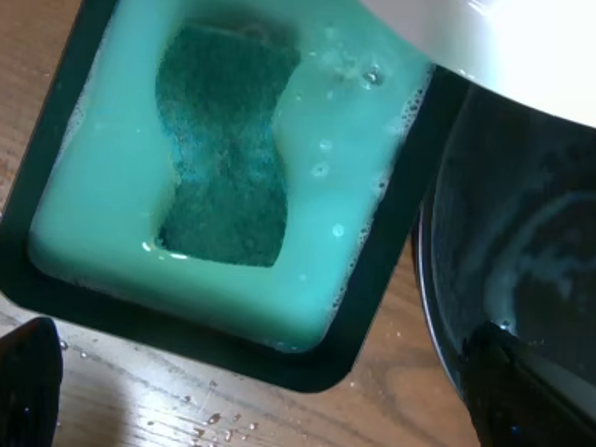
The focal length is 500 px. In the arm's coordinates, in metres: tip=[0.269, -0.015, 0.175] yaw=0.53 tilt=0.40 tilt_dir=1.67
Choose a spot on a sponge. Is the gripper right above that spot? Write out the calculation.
Sponge: at (225, 70)
Where the gripper would land: (203, 207)
Error right in the picture ≈ 0.011 m
Error up in the picture ≈ 0.070 m
Picture right, in the arm's axes = (cos(yaw), sin(yaw)) = (cos(0.53), sin(0.53)) = (0.863, 0.506)
Picture up, in the arm's axes = (-sin(yaw), cos(yaw)) = (-0.506, 0.863)
Move = error right · picture right + error up · picture up = 0.011 · (0.863, 0.506) + 0.070 · (-0.506, 0.863) = (-0.026, 0.066) m
Goal = tip + move = (0.269, -0.015) + (-0.026, 0.066) = (0.243, 0.051) m
Distance to move = √((-0.026)² + 0.066²) = 0.071 m
Lined up (within 0.02 m)? 0.071 ≥ 0.02, so no
